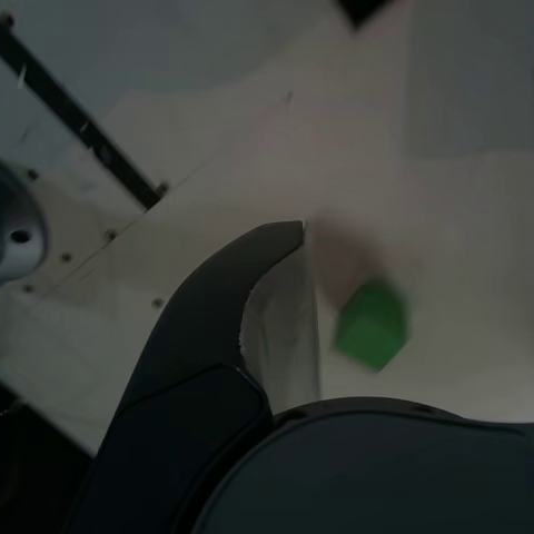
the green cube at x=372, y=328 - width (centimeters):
5
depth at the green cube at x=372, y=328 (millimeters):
293
